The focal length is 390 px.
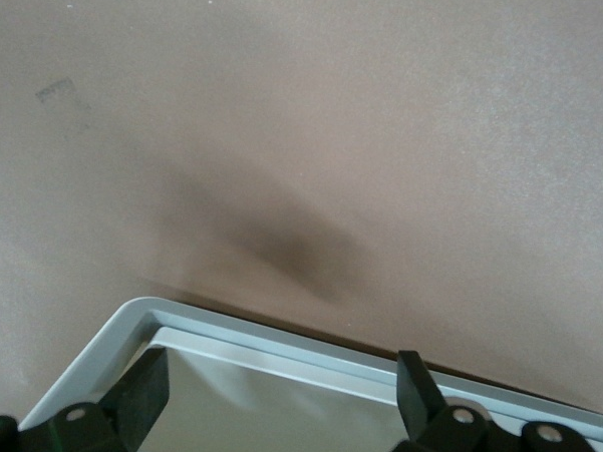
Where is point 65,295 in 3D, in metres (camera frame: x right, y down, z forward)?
(-0.134, 0.039, 0.221)

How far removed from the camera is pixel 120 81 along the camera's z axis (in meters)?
0.176

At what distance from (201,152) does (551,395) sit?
0.230 metres

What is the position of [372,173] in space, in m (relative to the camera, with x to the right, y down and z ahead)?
(0.033, -0.024, 0.180)

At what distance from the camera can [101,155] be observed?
190 millimetres

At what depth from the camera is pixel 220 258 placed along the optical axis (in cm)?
20.3

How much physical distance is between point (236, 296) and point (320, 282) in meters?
0.047

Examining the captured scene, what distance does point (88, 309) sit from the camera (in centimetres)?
22.3

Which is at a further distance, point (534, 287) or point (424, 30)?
point (534, 287)

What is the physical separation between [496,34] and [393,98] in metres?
0.047

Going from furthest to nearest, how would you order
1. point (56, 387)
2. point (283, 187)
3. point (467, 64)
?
point (283, 187) → point (467, 64) → point (56, 387)

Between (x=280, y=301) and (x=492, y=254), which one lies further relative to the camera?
(x=280, y=301)

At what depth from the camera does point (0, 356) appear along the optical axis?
0.798ft

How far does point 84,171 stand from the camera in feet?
0.635

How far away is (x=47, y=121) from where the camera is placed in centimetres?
18.6

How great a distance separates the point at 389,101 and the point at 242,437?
0.597ft

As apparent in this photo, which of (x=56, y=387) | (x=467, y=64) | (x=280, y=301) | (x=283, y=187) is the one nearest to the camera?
(x=56, y=387)

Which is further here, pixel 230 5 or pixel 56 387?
pixel 230 5

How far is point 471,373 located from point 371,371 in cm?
6.3

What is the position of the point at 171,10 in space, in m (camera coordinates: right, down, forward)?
(-0.055, -0.091, 0.164)

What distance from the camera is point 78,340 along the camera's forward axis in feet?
0.762

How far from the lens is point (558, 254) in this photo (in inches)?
7.28

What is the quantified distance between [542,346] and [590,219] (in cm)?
7.2
